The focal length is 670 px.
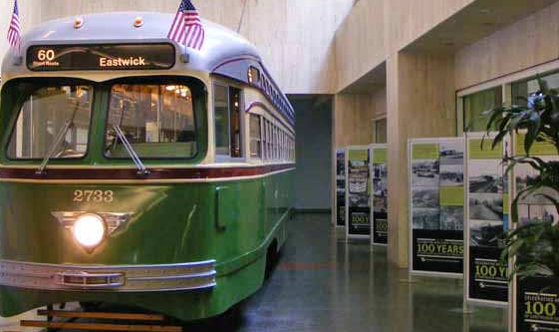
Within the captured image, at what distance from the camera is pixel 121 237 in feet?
18.8

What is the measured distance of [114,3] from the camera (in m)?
18.5

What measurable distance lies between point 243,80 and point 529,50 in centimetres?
404

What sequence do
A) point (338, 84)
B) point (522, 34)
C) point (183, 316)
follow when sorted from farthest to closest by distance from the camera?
1. point (338, 84)
2. point (522, 34)
3. point (183, 316)

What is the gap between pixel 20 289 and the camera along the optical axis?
594 cm

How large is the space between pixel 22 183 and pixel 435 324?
179 inches

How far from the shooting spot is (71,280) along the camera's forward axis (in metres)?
5.71

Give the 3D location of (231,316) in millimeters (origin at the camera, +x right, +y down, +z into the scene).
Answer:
(-565, 1779, 7957)

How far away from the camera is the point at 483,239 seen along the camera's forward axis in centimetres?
764

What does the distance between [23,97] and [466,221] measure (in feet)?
16.0

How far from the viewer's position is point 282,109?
454 inches

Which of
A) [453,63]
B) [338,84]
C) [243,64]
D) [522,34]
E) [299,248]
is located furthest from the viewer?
[338,84]

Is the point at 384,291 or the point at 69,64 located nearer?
the point at 69,64

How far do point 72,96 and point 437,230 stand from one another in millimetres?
5638

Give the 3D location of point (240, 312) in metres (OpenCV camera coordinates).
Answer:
(-0.47, 1.78, 8.15)

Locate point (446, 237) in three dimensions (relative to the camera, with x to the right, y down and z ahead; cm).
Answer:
(239, 103, 956)

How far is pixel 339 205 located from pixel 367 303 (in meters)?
8.84

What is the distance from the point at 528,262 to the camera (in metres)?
4.42

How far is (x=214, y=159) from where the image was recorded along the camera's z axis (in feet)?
19.9

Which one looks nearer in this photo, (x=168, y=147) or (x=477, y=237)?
(x=168, y=147)

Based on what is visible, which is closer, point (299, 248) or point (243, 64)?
point (243, 64)

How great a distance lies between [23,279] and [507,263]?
4520mm

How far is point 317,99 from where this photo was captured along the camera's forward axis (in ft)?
66.9
